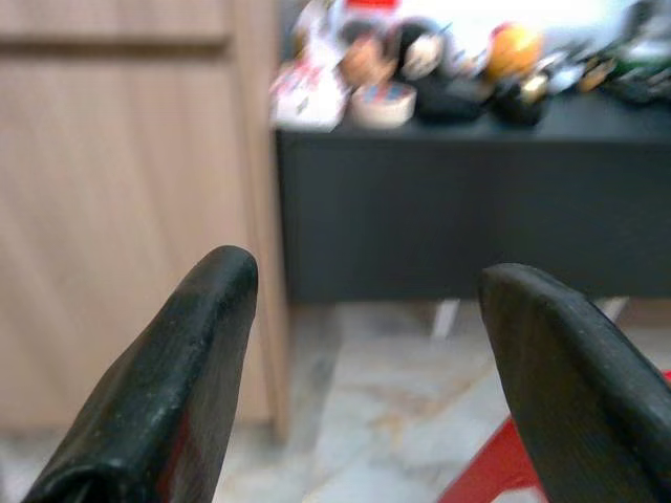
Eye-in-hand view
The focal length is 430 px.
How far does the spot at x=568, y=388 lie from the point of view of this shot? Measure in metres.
0.07 metres
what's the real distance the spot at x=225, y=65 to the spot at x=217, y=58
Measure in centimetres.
1 centimetre
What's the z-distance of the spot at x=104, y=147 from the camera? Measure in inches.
17 inches
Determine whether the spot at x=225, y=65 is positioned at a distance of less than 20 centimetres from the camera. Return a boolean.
false
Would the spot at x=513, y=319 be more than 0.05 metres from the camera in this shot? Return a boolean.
true
